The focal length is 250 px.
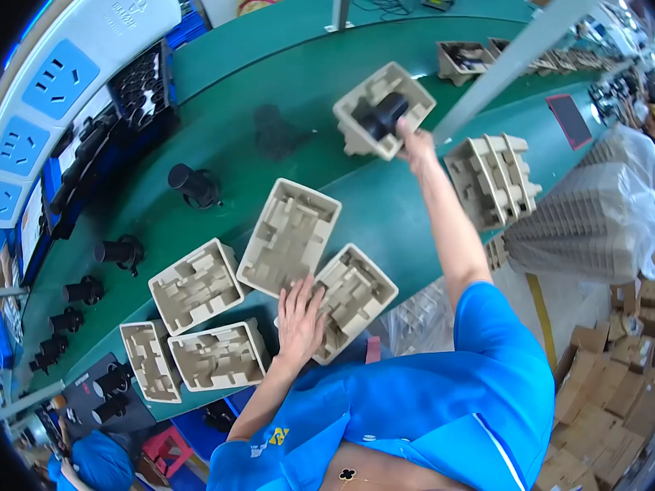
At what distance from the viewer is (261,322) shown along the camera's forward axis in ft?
1.94

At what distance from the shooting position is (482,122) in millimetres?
651

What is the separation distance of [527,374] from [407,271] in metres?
0.48

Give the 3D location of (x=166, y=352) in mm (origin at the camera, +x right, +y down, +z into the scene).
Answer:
(-393, 253, 474)

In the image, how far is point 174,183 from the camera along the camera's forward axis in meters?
0.44

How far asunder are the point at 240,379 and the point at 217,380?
0.196 feet

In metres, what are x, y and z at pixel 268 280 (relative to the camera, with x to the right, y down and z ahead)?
(-0.133, 0.078, 0.548)

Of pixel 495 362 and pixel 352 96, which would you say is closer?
pixel 495 362

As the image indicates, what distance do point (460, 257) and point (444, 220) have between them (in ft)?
0.22

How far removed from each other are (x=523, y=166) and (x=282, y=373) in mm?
784

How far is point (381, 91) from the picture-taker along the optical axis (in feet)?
1.49

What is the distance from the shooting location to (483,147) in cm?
48.1

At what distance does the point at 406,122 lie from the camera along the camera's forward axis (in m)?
0.44

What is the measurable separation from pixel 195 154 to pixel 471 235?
0.70 m

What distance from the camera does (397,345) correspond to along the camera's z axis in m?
0.97

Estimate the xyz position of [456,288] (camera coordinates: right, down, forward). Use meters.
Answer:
(0.191, 0.063, 0.334)

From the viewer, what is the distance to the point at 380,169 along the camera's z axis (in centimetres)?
60.9

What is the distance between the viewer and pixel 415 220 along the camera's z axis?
60.4cm

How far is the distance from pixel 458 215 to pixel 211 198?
0.53 meters
